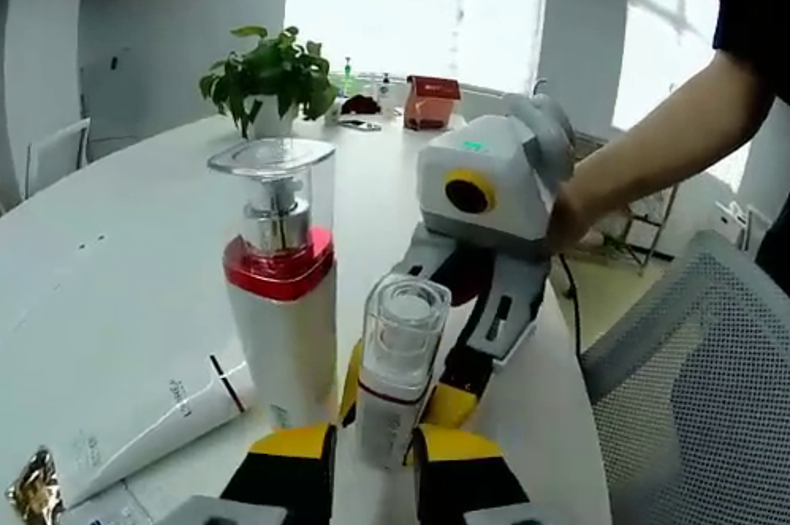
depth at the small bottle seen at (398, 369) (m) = 0.12
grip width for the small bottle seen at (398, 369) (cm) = 3
